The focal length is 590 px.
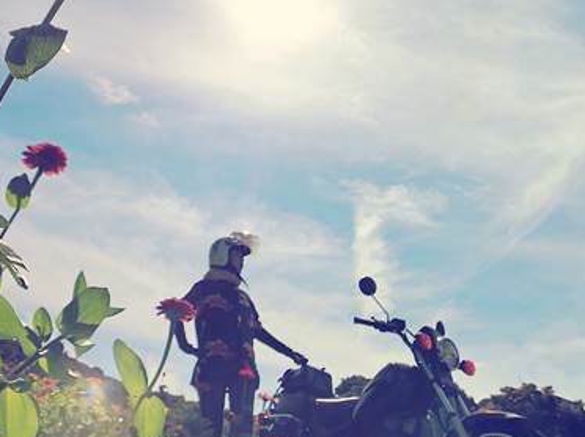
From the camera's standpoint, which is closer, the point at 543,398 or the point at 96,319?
the point at 96,319

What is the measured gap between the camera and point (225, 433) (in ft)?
24.1

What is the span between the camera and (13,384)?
1561mm

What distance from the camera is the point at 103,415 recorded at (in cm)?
669

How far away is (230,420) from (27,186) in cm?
596

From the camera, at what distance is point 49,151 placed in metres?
2.28

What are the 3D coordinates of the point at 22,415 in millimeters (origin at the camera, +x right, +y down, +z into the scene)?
(-724, 529, 1532)

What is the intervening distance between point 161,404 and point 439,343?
4066 millimetres

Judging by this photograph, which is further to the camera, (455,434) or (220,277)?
(220,277)

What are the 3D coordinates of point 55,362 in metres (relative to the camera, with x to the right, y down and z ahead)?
(-0.69, 0.42, 1.66)

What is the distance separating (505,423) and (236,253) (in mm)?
3665

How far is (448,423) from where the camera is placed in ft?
17.6

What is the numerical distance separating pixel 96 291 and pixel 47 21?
0.75m

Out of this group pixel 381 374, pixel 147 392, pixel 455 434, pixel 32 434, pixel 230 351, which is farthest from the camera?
pixel 230 351

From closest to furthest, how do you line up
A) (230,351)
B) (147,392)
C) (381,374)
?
(147,392)
(381,374)
(230,351)

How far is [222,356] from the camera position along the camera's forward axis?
6.77m

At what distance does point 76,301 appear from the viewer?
5.37 ft

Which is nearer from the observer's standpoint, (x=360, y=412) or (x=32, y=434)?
(x=32, y=434)

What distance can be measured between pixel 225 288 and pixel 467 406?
9.41 feet

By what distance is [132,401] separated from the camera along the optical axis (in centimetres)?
221

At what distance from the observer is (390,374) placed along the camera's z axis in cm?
573

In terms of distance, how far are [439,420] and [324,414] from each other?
1349 millimetres

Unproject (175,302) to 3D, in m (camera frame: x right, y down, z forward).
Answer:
(-0.60, 0.43, 2.97)
